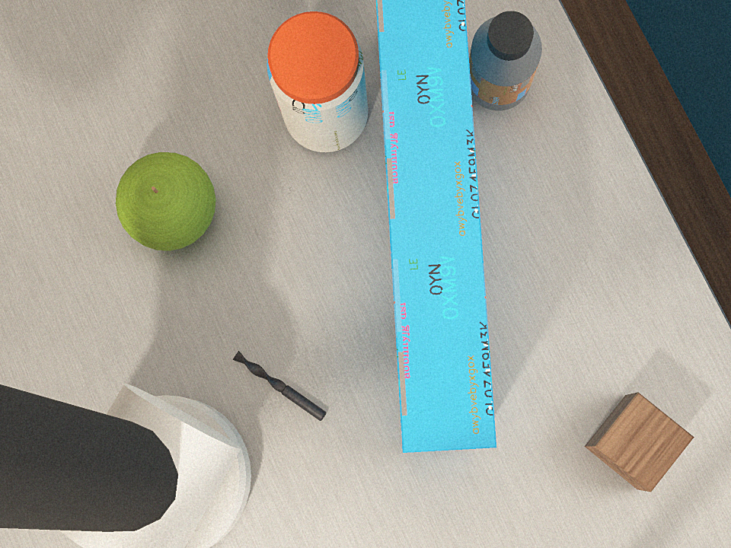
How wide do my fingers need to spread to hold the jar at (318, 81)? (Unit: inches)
2.4 inches
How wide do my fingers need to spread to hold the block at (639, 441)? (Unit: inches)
2.1 inches
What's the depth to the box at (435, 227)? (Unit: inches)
26.1 inches
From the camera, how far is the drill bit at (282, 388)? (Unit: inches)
32.5 inches
